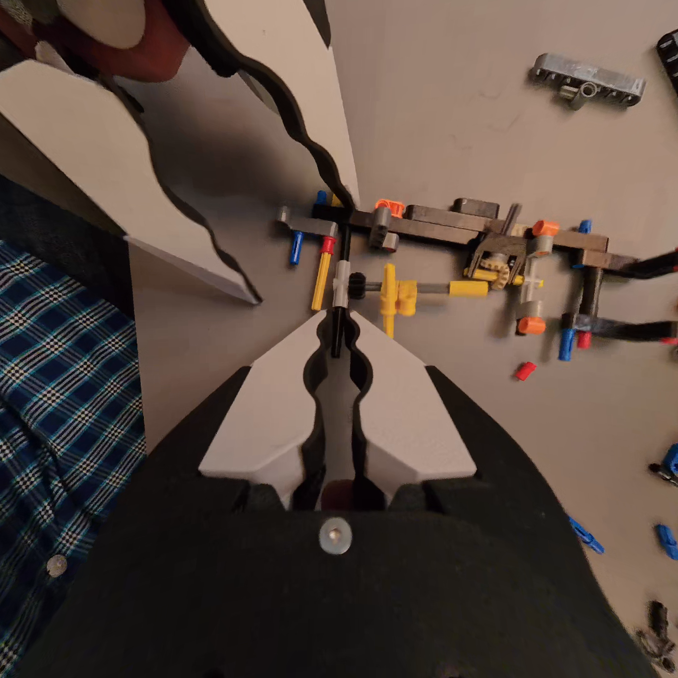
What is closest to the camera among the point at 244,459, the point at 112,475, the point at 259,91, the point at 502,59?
the point at 244,459

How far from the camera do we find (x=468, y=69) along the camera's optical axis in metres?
0.152

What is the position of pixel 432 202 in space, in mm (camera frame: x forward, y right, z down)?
(154, 50, -74)

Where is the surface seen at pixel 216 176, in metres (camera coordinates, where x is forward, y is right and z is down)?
(0.156, -0.068, -0.090)

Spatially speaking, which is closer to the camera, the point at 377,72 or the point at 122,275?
the point at 377,72

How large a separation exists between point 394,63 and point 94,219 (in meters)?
0.166

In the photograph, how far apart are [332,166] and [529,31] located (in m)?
0.140

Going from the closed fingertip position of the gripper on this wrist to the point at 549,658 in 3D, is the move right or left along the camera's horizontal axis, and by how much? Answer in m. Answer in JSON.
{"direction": "right", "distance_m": 0.027}

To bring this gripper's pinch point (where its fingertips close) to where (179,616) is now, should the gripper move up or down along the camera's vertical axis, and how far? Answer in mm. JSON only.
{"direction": "down", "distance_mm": 54}

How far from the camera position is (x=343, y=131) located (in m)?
0.113

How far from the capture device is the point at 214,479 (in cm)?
6.2

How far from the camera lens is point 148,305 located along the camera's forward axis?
0.520ft

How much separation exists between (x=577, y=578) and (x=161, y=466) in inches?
3.25

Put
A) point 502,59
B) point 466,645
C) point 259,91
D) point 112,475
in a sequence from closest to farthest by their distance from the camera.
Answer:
1. point 466,645
2. point 259,91
3. point 502,59
4. point 112,475

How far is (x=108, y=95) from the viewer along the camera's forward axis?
75mm

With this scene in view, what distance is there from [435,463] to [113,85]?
129 mm

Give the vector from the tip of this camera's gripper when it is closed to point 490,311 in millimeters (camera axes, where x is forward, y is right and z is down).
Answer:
(2, 81, 0)

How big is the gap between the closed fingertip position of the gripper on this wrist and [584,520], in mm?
174

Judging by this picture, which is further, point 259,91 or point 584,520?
point 584,520

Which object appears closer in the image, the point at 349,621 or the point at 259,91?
the point at 349,621

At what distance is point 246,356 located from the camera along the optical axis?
15.8cm

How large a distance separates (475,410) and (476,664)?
0.051 metres

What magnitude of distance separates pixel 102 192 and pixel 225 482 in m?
0.092

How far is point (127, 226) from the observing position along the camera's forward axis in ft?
0.309

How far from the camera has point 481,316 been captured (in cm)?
15.4

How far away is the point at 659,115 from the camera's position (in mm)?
149

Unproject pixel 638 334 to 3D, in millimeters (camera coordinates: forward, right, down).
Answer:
(138, 145, -2)
